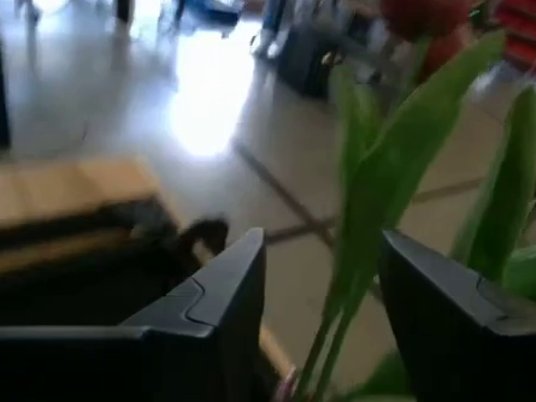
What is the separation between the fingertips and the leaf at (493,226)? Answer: 1.8in
